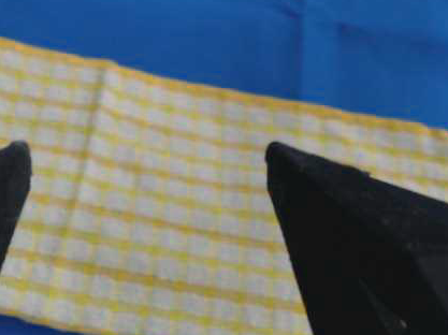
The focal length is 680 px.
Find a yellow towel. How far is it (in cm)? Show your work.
Pixel: (148, 242)
Opposite edges: (88, 333), (151, 76)
Apparent size = √((151 − 88)² + (333 − 76)²) = 265 px
True size ≈ 12.9 cm
Depth = focal length × true size ÷ apparent size = 680 × 12.9 ÷ 265 = 33.1 cm
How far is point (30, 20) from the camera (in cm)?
35.8
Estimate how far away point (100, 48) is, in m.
0.355
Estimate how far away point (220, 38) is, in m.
0.369
